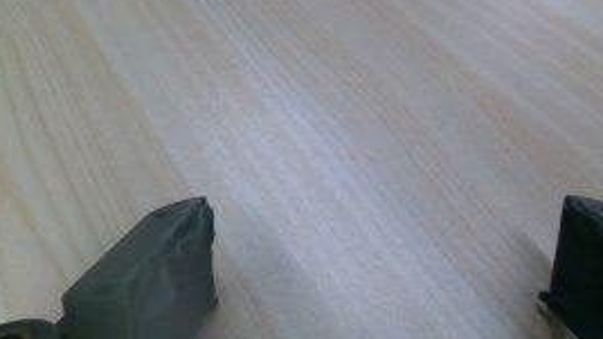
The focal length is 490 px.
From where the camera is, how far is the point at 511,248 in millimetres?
106

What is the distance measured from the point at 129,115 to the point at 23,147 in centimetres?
2.7

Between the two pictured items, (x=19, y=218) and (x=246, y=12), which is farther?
(x=246, y=12)

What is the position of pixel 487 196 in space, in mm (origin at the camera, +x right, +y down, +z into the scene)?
(45, 6, 114)

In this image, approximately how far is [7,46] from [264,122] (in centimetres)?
8.4

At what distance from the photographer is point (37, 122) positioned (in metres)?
0.137

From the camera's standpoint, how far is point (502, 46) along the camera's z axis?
0.140 m

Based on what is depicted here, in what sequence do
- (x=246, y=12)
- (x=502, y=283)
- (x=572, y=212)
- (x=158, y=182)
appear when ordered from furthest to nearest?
(x=246, y=12), (x=158, y=182), (x=502, y=283), (x=572, y=212)

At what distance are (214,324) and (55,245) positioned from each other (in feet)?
0.142

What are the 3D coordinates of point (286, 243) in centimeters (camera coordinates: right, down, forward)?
(-0.3, 1.7, 11.2)

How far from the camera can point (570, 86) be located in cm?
13.0

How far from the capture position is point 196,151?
0.419 ft

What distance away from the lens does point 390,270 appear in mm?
106

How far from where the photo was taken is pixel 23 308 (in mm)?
109

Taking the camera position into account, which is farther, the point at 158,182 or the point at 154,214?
the point at 158,182

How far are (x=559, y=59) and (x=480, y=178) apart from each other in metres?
0.049

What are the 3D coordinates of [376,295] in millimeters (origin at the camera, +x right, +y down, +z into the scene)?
(16, 27, 103)

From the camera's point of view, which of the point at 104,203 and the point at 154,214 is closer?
the point at 154,214

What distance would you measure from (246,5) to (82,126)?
61 millimetres

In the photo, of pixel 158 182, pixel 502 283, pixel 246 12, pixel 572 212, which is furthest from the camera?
pixel 246 12

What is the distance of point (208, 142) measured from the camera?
0.129 metres

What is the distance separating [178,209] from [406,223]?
53mm

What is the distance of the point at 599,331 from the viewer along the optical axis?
7.3 cm
